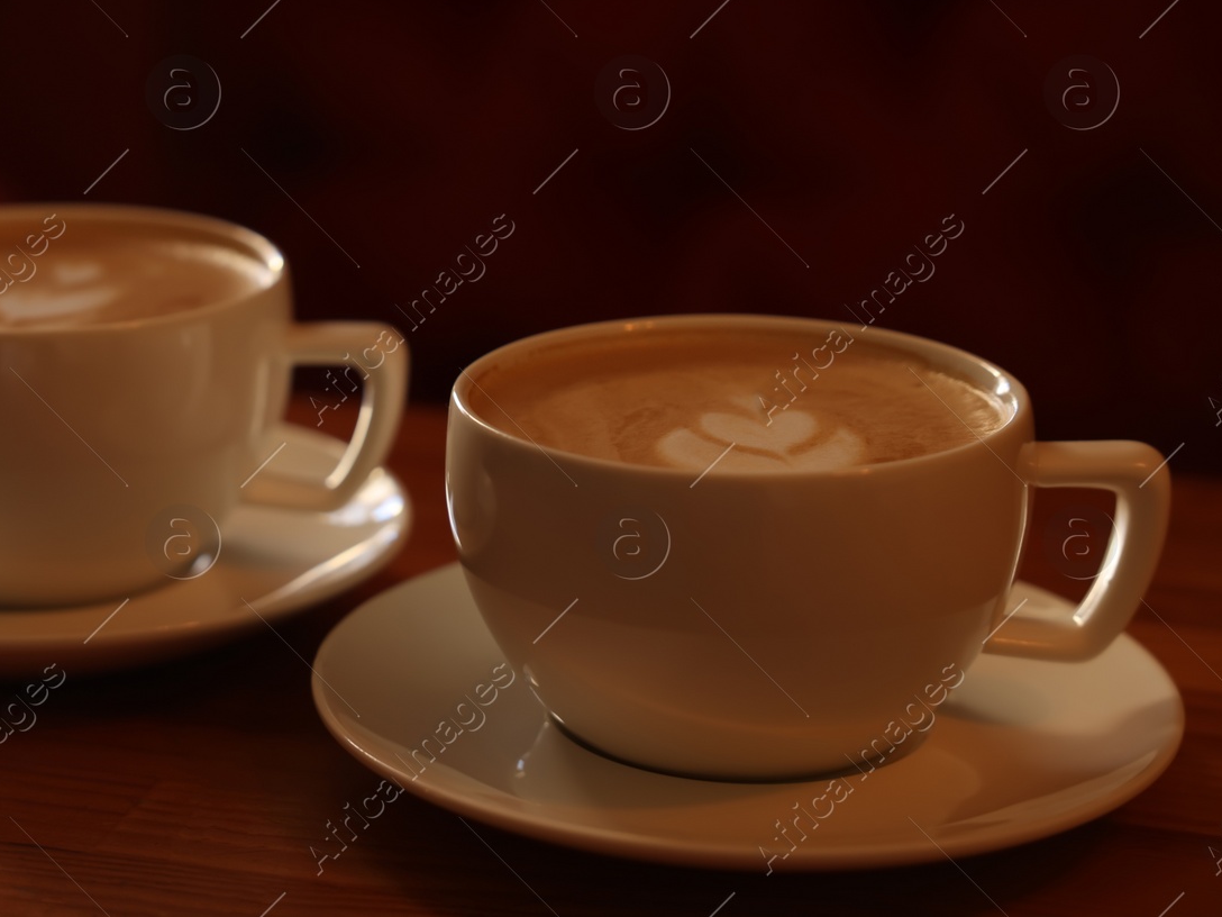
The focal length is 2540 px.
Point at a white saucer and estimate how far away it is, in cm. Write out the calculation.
Position in the image: (623, 809)
Edges: (322, 716), (1156, 773)
Size in pixels = sqrt((1156 - 322)^2 + (773 - 716)^2) = 836 px
True size ≈ 15.0 cm
Distance from the camera = focal length * true size / size in pixels = 2540 * 15.0 / 836 = 45.6 cm
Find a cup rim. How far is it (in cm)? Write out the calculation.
Position in the image: (775, 324)
Edges: (457, 383), (1028, 395)
Size in pixels = sqrt((1028 - 457)^2 + (395 - 383)^2) = 571 px
True size ≈ 10.9 cm
Distance from the camera = focal length * true size / size in pixels = 2540 * 10.9 / 571 = 48.5 cm
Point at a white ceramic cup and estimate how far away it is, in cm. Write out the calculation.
Position in the image: (775, 574)
Edges: (467, 580), (1152, 563)
Size in pixels = sqrt((1152 - 467)^2 + (580 - 563)^2) = 685 px
True size ≈ 11.9 cm
Distance from the camera = focal length * true size / size in pixels = 2540 * 11.9 / 685 = 44.1 cm
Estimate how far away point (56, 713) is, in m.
0.505
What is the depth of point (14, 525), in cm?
51.9
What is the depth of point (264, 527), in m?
0.586
